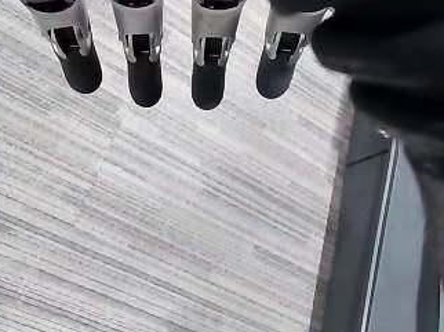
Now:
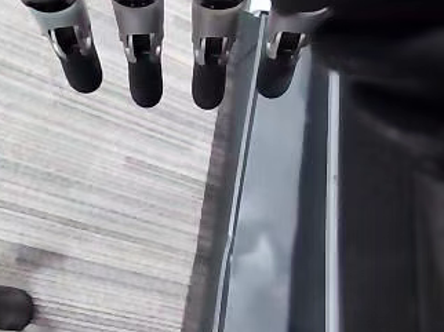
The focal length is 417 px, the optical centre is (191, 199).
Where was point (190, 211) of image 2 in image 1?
[304, 302]
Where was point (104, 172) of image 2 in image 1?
[237, 259]
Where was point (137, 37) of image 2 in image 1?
on the gripper
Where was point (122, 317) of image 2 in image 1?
out of view
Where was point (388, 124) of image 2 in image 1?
on the gripper
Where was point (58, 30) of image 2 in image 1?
on the gripper
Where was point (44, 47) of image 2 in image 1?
[198, 139]
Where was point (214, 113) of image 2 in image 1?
[327, 210]
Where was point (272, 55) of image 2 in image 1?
on the gripper
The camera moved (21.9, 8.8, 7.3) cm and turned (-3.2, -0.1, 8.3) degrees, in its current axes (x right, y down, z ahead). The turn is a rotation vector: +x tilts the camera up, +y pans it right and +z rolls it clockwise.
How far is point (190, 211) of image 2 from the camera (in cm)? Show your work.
In image 1: (304, 302)
Lens distortion: small
With the camera's turn undone = (304, 302) rotated by (3.2, 0.1, -8.3) degrees = (315, 261)
Disparity in x = 315 - 190 = 125 px
Pixels from centre = 315 - 191 = 124 px
Depth = (focal length × move right - pixels from centre × move ahead) / disparity = (417 × 21.9 - 124 × 7.3) / 125 = (9132.3 - 905.2) / 125 = 8227.1 / 125 = 65.8 cm
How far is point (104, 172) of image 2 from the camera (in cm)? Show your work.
In image 1: (237, 259)
Lens distortion: small
With the camera's turn undone = (237, 259) rotated by (3.2, 0.1, -8.3) degrees = (244, 228)
Disparity in x = 244 - 104 = 140 px
Pixels from centre = 244 - 191 = 53 px
Depth = (focal length × move right - pixels from centre × move ahead) / disparity = (417 × 21.9 - 53 × 7.3) / 140 = (9132.3 - 386.9) / 140 = 8745.4 / 140 = 62.5 cm
